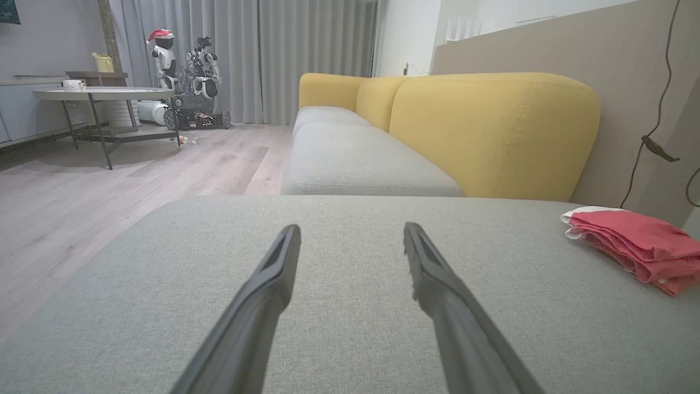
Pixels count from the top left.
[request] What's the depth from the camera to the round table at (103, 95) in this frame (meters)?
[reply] 1.501 m
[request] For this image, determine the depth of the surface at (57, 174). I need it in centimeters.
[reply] 149.2 cm
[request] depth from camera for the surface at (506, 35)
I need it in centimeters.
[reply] 116.4 cm
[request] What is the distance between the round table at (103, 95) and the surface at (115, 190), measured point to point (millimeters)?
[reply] 610 mm
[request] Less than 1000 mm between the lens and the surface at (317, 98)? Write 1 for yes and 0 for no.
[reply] 0
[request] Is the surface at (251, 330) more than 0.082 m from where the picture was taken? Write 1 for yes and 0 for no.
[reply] 0
